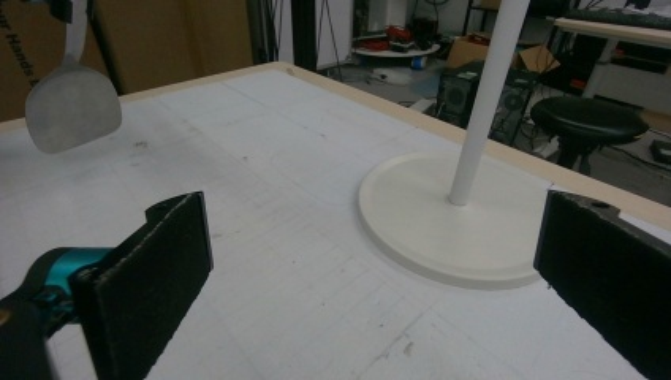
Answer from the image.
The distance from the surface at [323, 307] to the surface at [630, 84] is 80 inches.
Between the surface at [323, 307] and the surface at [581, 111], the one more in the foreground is the surface at [323, 307].
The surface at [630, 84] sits 64 inches from the camera.
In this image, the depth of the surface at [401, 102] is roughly 93 inches.
